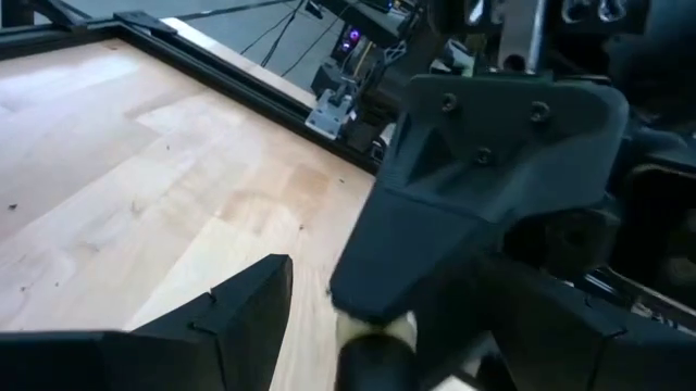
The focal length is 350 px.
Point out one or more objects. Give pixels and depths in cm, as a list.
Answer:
- dark cap (375, 364): 7.5 cm

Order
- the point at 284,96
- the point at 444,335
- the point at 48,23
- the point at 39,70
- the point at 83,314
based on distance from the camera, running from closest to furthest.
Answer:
the point at 444,335
the point at 83,314
the point at 39,70
the point at 48,23
the point at 284,96

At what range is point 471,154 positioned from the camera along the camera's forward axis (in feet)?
0.326

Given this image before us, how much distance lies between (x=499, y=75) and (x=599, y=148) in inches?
1.26

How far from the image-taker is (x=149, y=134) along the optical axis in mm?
363

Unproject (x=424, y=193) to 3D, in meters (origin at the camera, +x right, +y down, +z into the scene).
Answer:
(0.018, -0.001, 0.085)

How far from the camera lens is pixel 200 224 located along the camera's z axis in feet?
1.016

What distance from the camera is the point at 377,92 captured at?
0.486m

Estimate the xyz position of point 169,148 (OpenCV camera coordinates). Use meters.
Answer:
(-0.188, -0.053, 0.362)

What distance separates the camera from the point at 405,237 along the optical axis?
0.248 feet

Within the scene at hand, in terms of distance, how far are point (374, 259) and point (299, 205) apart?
33.0 centimetres

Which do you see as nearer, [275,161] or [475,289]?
[475,289]

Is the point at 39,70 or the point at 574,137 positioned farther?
the point at 39,70

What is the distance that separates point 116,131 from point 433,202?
36.7cm

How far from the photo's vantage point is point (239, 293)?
0.073 meters

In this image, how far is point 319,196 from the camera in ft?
1.414

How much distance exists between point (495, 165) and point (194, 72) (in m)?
0.504

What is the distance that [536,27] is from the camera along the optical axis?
0.096 m
